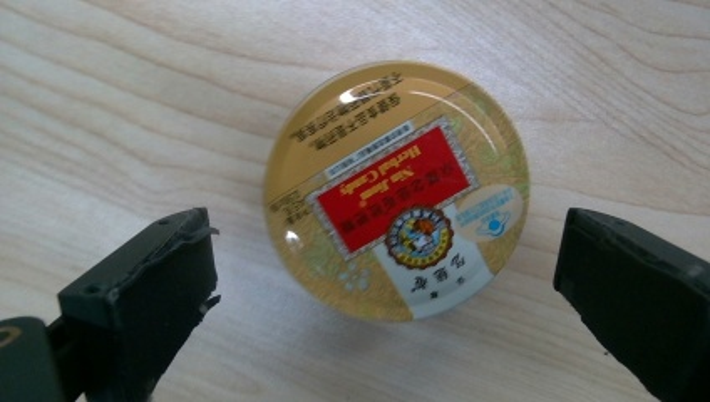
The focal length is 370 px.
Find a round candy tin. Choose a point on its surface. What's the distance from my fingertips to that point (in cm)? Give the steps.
Where the fingertips would meet: at (383, 221), depth ≈ 11.2 cm
Round candy tin: at (397, 190), depth ≈ 9.5 cm
Ahead = object depth - fingertip depth = 9.5 - 11.2 = -1.7 cm
Right of the fingertips ≈ 0.2 cm
Down from the fingertips ≈ -0.9 cm
Straight-line distance = √(ahead² + right² + down²) = √((-1.7)² + 0.2² + (-0.9)²) = 1.9 cm
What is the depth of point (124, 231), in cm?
11.9
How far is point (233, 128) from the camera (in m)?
0.11
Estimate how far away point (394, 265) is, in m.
0.10
